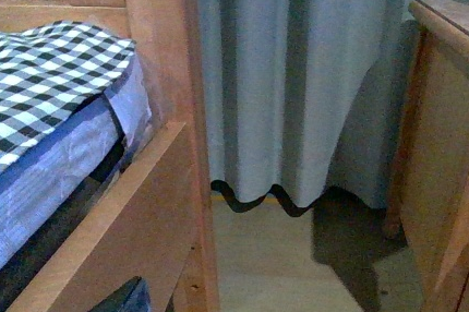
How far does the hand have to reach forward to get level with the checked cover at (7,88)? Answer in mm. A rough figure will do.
roughly 220 mm

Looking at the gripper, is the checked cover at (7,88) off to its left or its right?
left

